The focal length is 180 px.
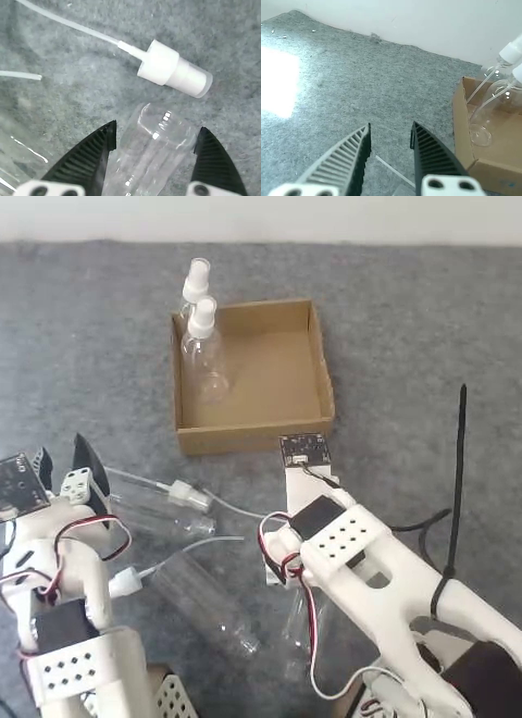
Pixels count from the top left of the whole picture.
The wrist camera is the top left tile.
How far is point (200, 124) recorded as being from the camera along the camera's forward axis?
0.138 meters

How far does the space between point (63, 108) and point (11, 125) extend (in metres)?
0.046

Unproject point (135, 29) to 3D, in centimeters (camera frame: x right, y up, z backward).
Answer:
(0.1, 4.3, -11.5)

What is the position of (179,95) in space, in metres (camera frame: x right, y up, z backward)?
(0.032, 0.002, -0.130)

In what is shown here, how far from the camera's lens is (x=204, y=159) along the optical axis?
0.313 feet

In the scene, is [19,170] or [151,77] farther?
[19,170]

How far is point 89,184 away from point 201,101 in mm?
91

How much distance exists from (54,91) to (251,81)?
5.36 inches

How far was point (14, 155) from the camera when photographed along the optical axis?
0.156 meters

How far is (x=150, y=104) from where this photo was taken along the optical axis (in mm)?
134

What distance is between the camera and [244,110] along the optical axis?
0.431 feet

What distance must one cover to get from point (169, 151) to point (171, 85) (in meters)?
0.061

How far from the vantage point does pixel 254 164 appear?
148 mm

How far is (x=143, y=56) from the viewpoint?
105mm

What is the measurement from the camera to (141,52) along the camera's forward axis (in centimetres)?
10.7

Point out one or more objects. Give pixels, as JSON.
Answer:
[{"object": "clear bottle", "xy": [155, 151]}]

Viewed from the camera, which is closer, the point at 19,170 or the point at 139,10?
the point at 139,10

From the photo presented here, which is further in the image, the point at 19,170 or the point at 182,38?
the point at 19,170
